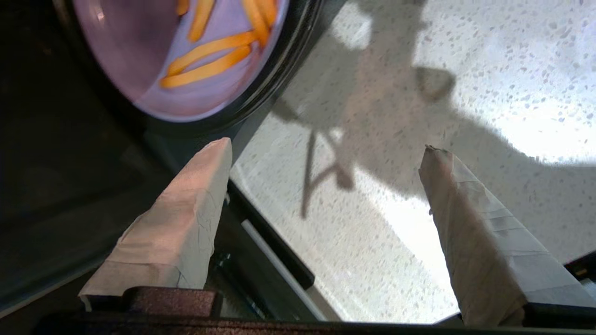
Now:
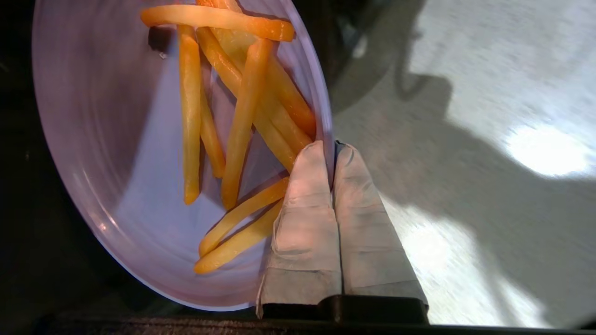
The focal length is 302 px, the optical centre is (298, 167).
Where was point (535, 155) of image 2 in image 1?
[562, 93]
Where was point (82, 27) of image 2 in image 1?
out of view
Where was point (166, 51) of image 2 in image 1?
out of view
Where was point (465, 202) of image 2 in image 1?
[480, 144]
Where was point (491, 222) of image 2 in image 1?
[504, 166]
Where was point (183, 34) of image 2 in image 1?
out of view
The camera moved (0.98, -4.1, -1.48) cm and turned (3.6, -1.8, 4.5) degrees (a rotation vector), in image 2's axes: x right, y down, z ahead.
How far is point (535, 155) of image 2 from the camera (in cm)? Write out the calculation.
Match in image 1: (562, 93)
Lens distortion: small
With the camera's turn undone = (562, 93) rotated by (-3.6, 1.8, -4.5) degrees = (569, 90)
Parallax in y = 90 − 155 = -65 px
Pixels from centre = 90 − 167 = -77 px
Depth = (focal length × move down − pixels from centre × move ahead) / parallax = (302 × (-4.1) − (-77) × (-1.48)) / (-65) = (-1238.2 − 113.96) / (-65) = -1352.16 / (-65) = 20.8 cm
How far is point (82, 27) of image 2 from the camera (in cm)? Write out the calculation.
Match in image 1: out of view, so can't triangulate
Depth ≈ 17.6 cm
